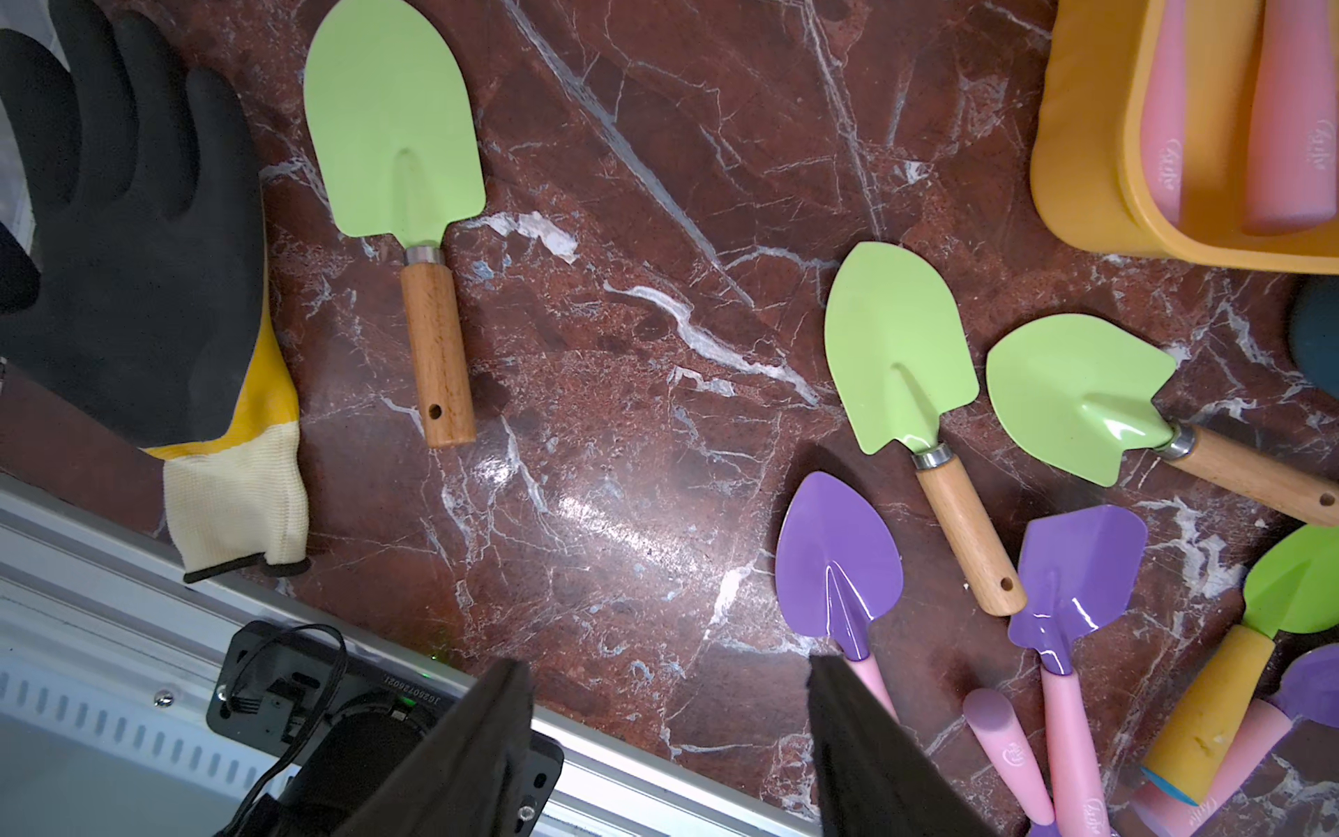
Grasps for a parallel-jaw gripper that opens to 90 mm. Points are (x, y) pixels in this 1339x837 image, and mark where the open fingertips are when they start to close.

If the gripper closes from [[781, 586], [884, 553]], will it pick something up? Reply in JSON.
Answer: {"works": false, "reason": "too_narrow"}

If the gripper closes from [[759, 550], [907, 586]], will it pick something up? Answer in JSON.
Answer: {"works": true}

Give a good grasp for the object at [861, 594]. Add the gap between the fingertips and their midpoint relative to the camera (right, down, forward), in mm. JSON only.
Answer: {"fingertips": [[757, 561], [909, 582]], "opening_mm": 90, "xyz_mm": [96, 84, 269]}

